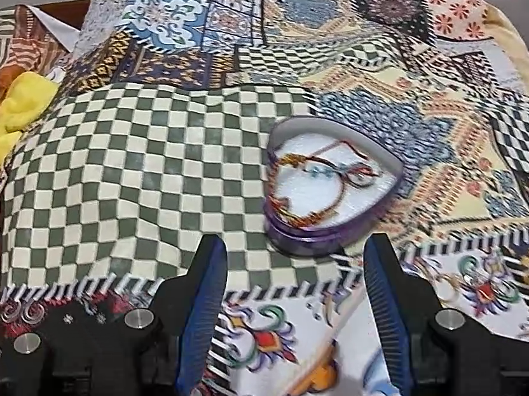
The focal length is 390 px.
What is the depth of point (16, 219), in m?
0.23
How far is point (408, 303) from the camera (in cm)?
8.4
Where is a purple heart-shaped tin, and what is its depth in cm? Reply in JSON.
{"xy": [329, 230], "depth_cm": 23.4}
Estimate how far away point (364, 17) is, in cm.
64.7
